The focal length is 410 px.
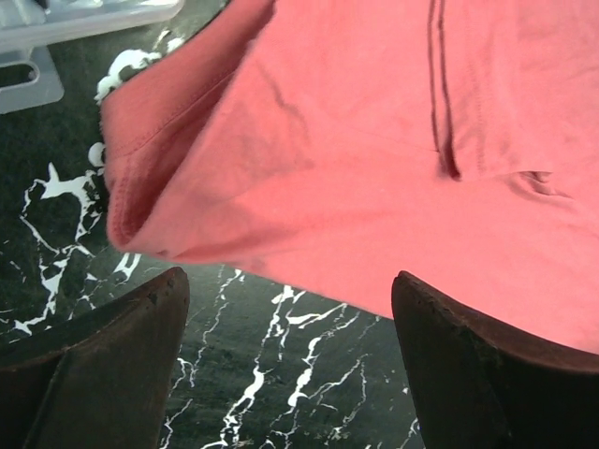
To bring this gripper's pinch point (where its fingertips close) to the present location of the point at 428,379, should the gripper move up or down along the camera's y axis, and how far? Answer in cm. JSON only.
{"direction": "down", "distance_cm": 2.3}

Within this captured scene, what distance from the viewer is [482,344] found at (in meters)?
0.080

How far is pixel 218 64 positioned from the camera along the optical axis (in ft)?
0.560

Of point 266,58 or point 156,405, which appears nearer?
point 156,405

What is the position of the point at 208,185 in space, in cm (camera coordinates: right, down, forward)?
(-4.0, -1.7, 17.7)

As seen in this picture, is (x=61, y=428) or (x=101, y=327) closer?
(x=61, y=428)

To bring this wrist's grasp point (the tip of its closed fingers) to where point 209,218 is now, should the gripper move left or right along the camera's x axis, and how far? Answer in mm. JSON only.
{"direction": "left", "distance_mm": 37}

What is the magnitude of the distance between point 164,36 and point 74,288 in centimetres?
11.6

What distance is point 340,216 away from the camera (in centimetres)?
22.4

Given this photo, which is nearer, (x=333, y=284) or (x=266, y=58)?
(x=266, y=58)

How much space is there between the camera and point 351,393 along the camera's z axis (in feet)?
0.929

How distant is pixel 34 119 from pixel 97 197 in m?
0.038

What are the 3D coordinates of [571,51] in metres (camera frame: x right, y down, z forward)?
(0.174, -0.111, 0.259)

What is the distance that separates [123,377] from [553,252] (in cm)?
34.1

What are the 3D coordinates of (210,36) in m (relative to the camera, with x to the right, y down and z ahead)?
(-0.037, -0.078, 0.166)

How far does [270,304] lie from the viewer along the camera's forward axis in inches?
8.95

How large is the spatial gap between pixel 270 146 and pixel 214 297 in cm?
8.5

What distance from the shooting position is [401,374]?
0.299 meters

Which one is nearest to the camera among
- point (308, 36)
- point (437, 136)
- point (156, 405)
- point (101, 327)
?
point (101, 327)

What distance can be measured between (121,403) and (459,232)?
0.234m

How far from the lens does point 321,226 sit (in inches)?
8.70

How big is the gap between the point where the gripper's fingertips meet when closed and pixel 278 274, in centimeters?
6.9

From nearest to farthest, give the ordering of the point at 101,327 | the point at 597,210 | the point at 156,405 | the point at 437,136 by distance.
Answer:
the point at 101,327 → the point at 156,405 → the point at 437,136 → the point at 597,210

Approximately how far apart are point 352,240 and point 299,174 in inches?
2.26

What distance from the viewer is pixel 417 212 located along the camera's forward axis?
0.249 metres

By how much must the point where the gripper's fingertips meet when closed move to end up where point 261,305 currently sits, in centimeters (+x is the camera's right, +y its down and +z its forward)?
(-1.7, 2.6, 7.6)

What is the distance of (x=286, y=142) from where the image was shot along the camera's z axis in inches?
7.41
